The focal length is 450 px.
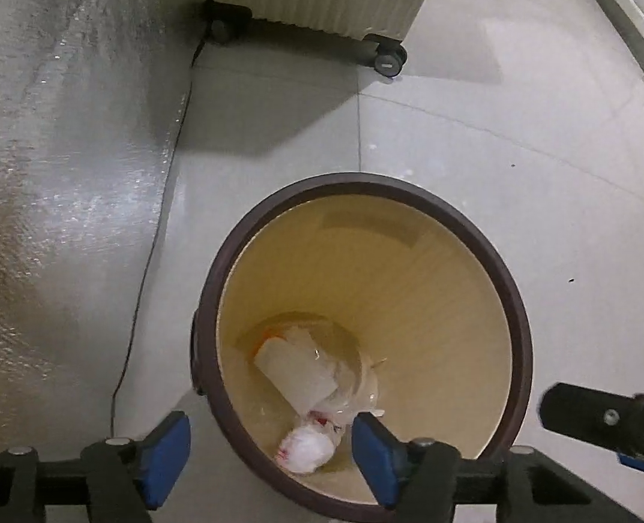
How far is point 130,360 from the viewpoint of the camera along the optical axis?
48.4 cm

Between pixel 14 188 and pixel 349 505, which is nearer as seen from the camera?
pixel 14 188

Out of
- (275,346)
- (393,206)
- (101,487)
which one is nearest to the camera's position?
(101,487)

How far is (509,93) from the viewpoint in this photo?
907 mm

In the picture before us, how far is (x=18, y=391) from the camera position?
0.194 metres

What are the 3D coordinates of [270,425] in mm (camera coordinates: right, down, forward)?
(-57, 185, 481)

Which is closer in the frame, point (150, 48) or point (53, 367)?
point (53, 367)

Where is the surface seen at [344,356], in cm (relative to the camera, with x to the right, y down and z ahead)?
(2.8, 11.4, 53.1)

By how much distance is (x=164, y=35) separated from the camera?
1.384ft

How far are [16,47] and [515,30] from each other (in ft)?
4.223

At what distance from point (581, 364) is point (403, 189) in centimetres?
54.4

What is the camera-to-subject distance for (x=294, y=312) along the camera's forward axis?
0.515 m

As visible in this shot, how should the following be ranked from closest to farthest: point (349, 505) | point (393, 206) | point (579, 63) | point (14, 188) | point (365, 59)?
1. point (14, 188)
2. point (349, 505)
3. point (393, 206)
4. point (365, 59)
5. point (579, 63)

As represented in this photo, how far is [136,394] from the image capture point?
47.1 cm

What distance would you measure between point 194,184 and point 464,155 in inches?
18.63

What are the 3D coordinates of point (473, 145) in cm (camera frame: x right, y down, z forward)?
(28.6, -22.1, 79.0)

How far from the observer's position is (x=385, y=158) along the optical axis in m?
0.713

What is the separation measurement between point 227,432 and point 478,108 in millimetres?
822

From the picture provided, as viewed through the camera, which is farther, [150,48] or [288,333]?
[288,333]

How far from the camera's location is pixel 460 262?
37.0 centimetres

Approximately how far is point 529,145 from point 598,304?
0.347 m

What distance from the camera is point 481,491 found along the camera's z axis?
0.090 m

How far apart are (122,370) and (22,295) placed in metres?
0.287
